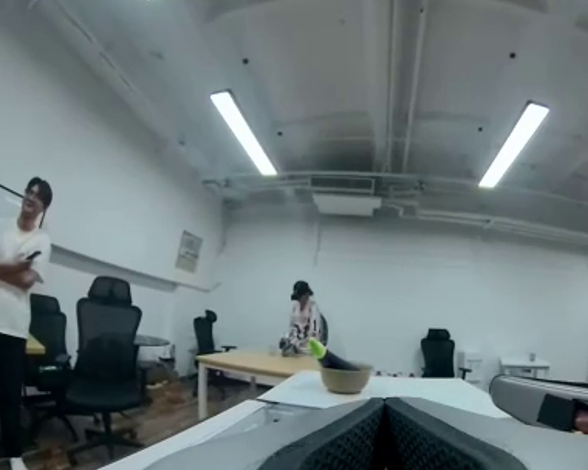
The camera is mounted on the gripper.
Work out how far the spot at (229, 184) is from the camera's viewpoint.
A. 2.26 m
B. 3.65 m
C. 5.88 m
B. 3.65 m
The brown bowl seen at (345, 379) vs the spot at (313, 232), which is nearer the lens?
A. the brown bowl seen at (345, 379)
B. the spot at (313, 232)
A. the brown bowl seen at (345, 379)
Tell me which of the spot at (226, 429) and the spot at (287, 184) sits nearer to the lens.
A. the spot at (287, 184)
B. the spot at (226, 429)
B. the spot at (226, 429)
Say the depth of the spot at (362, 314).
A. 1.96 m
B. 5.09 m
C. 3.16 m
C. 3.16 m
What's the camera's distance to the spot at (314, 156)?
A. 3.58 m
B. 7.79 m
A. 3.58 m
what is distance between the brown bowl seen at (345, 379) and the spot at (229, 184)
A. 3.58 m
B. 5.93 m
A. 3.58 m
